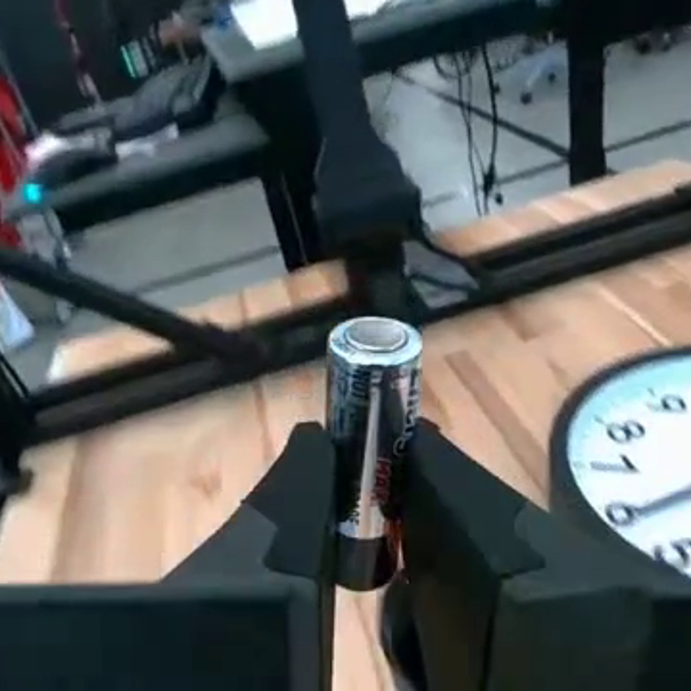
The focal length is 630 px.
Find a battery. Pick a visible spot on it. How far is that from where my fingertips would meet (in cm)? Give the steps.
Where the fingertips would meet: pixel (369, 454), depth ~ 10.9 cm
Battery: pixel (373, 342), depth ~ 9.7 cm
Ahead = object depth - fingertip depth = 9.7 - 10.9 = -1.2 cm
Right of the fingertips ~ -0.1 cm
Down from the fingertips ~ -1.9 cm
Straight-line distance = sqrt(ahead**2 + right**2 + down**2) = sqrt((-1.2)**2 + (-0.1)**2 + (-1.9)**2) = 2.2 cm
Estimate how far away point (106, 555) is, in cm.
44.6
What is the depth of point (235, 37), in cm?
88.4
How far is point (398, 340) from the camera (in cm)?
9.8
